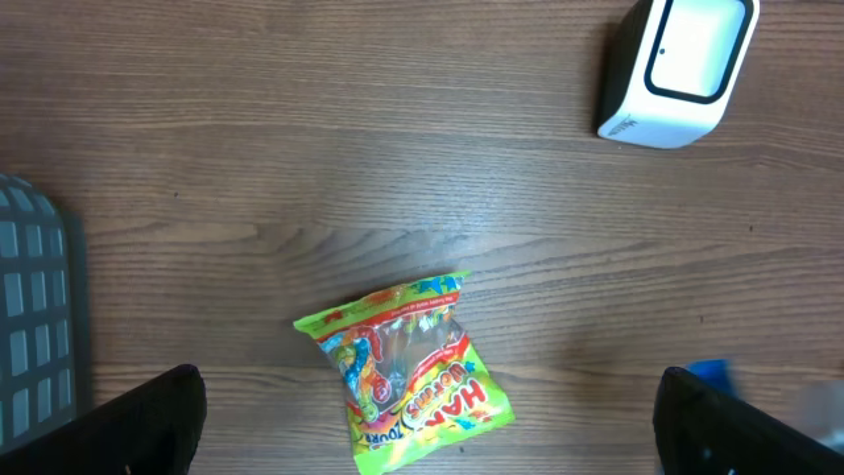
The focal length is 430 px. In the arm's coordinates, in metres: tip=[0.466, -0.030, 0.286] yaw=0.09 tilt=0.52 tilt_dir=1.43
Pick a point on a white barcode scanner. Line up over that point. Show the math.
White barcode scanner: pixel (681, 41)
Spot straight below the gripper: (382, 296)
Error right in the picture: about 0.232 m
Error up in the picture: about 0.206 m
Picture right, in the arm's axes = (cos(yaw), sin(yaw)) = (cos(0.09), sin(0.09)) = (0.996, 0.090)
Picture up, in the arm's axes = (-sin(yaw), cos(yaw)) = (-0.090, 0.996)
Move = error right * picture right + error up * picture up = 0.232 * (0.996, 0.090) + 0.206 * (-0.090, 0.996) = (0.213, 0.226) m
Target = tip + move = (0.466, -0.030) + (0.213, 0.226) = (0.679, 0.196) m
Distance to move = sqrt(0.213^2 + 0.226^2) = 0.311 m
Lined up to begin with (within 0.02 m)? 0.311 >= 0.02, so no
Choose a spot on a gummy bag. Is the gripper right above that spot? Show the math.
Gummy bag: pixel (426, 400)
Spot straight below the gripper: (382, 296)
Error right in the picture: about 0.036 m
Error up in the picture: about -0.086 m
Picture right, in the arm's axes = (cos(yaw), sin(yaw)) = (cos(0.09), sin(0.09)) = (0.996, 0.090)
Picture up, in the arm's axes = (-sin(yaw), cos(yaw)) = (-0.090, 0.996)
Move = error right * picture right + error up * picture up = 0.036 * (0.996, 0.090) + (-0.086) * (-0.090, 0.996) = (0.044, -0.082) m
Target = tip + move = (0.466, -0.030) + (0.044, -0.082) = (0.510, -0.112) m
Distance to move = sqrt(0.044^2 + (-0.082)^2) = 0.093 m
Lined up (within 0.02 m)? 0.093 >= 0.02, so no
